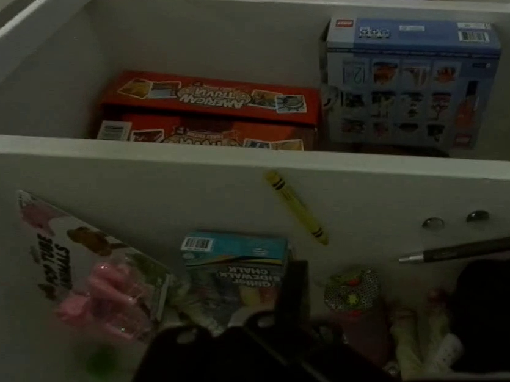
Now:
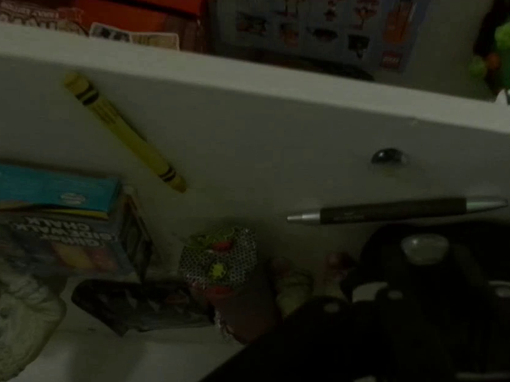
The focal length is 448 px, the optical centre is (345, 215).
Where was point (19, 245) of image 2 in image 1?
[217, 290]
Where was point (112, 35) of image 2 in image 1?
[257, 145]
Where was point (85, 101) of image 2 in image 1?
[277, 187]
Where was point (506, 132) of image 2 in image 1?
out of view
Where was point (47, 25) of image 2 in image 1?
[216, 144]
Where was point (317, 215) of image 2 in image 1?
[421, 256]
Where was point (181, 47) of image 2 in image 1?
[304, 148]
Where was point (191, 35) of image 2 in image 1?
[311, 139]
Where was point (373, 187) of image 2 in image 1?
[462, 231]
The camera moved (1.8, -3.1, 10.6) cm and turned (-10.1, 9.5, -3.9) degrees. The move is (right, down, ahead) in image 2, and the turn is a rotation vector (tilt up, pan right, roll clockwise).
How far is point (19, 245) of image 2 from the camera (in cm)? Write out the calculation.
In image 1: (217, 290)
Lens distortion: small
With the camera's turn undone = (217, 290) rotated by (10.1, -9.5, 3.9) degrees = (132, 201)
Disparity in x = 132 - 19 = 113 px
Pixels from centre = 132 - 345 = -213 px
Depth = (focal length × move right - pixels from centre × move ahead) / disparity = (448 × 1.8 - (-213) × 10.6) / 113 = (806.4 - (-2257.8)) / 113 = 3064.2 / 113 = 27.1 cm
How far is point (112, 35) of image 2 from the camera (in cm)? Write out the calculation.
In image 1: (257, 145)
Lens distortion: small
With the camera's turn undone = (257, 145) rotated by (10.1, -9.5, 3.9) degrees = (179, 46)
Disparity in x = 179 - 112 = 67 px
Pixels from centre = 179 - 345 = -166 px
Depth = (focal length × move right - pixels from centre × move ahead) / disparity = (448 × 1.8 - (-166) × 10.6) / 67 = (806.4 - (-1759.6)) / 67 = 2566 / 67 = 38.3 cm
